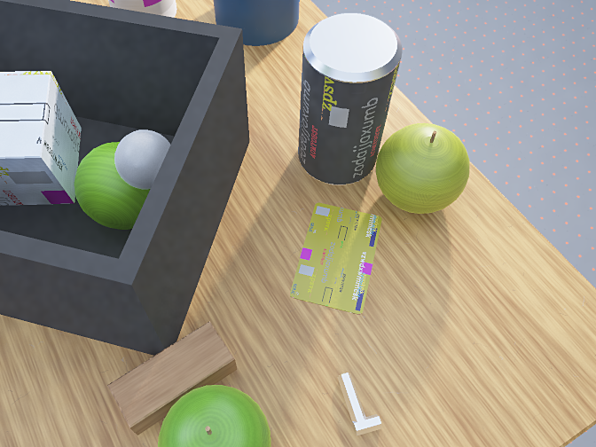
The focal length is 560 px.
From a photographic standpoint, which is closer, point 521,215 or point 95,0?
point 521,215

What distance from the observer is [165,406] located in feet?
1.142

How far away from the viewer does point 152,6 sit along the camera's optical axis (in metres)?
0.536

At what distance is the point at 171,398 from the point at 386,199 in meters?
0.227

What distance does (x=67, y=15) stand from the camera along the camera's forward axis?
0.393 metres

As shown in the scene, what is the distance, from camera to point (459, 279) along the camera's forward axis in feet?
1.389

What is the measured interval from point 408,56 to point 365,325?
128.0 centimetres

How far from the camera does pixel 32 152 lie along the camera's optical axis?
0.338m

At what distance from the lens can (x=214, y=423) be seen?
30.5 cm

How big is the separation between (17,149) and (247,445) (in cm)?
22.4

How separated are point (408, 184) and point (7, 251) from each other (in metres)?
0.265

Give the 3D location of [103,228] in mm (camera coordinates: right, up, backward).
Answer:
(-153, -4, -433)

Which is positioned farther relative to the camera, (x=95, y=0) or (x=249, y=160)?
(x=95, y=0)

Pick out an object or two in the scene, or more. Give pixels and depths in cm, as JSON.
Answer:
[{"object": "block", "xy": [171, 377], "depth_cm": 35.3}, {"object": "ball", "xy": [141, 157], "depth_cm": 35.3}, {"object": "can", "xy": [345, 96], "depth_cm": 37.4}, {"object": "hex key", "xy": [356, 408], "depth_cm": 36.4}]

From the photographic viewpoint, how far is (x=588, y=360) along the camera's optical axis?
39.5 centimetres

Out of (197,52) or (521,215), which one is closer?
(197,52)

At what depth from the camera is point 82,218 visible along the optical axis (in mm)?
438

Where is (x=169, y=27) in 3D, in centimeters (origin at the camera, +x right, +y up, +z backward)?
(-8.9, 13.6, -38.4)
